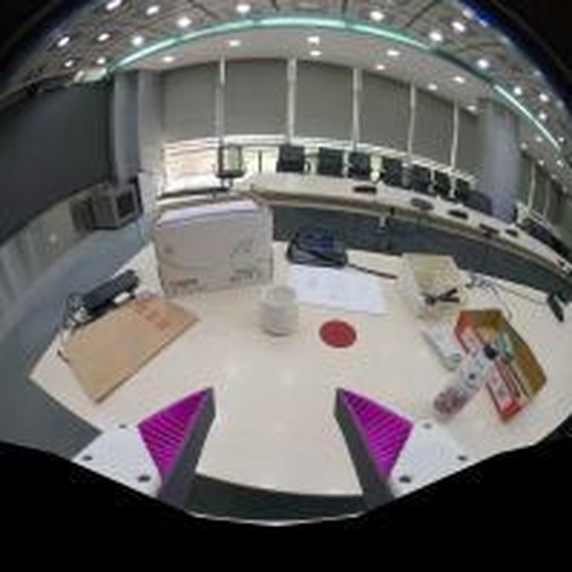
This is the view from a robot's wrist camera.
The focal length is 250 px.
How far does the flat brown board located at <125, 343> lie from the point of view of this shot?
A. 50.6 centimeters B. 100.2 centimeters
A. 50.6 centimeters

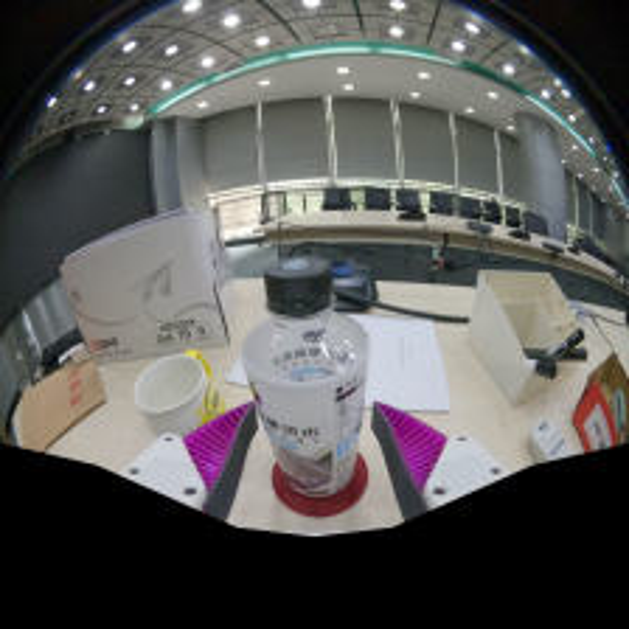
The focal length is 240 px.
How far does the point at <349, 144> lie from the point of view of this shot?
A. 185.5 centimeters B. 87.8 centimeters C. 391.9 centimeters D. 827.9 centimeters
C. 391.9 centimeters

